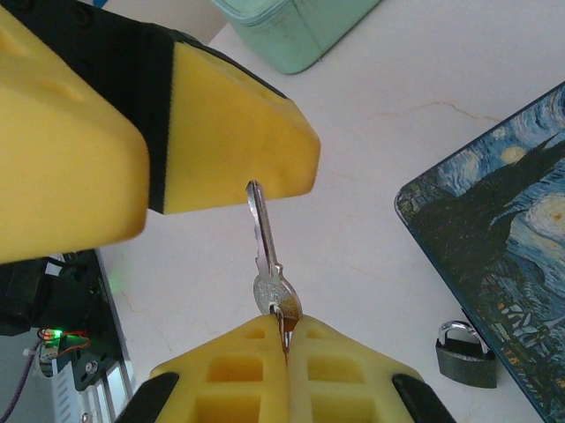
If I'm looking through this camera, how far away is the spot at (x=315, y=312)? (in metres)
It's about 0.292 m away.

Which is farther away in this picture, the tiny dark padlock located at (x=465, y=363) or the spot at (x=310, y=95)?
I think the spot at (x=310, y=95).

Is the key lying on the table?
No, the key is held up by a yellow gripper.

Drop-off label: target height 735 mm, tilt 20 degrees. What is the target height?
735 mm

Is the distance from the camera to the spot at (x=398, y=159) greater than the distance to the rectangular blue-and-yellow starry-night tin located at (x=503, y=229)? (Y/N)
Y

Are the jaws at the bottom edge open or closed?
They are closed together around the end of the key.

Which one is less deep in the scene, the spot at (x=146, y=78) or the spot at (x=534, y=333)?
the spot at (x=146, y=78)

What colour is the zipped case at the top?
Mint green.

